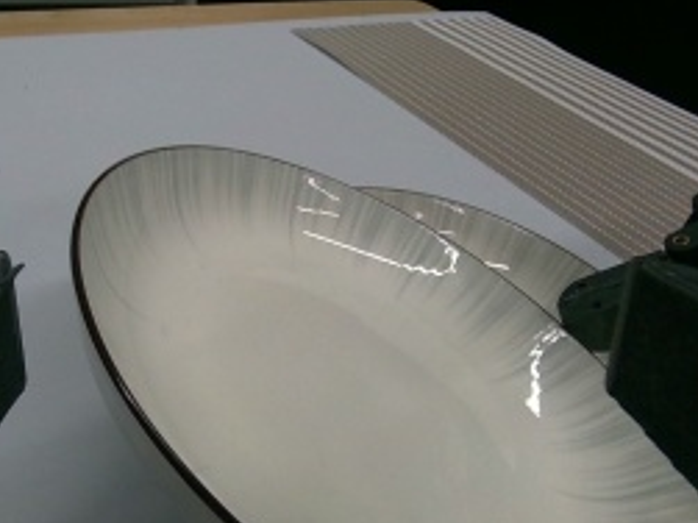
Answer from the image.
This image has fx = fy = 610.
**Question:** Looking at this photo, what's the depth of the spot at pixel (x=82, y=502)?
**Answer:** Approx. 17.0 centimeters

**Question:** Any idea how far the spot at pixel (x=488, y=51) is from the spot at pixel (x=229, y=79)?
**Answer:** Approx. 28.6 centimeters

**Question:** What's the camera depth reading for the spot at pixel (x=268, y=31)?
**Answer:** Approx. 50.0 centimeters

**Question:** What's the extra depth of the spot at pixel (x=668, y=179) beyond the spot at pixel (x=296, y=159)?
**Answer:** Approx. 10.6 centimeters

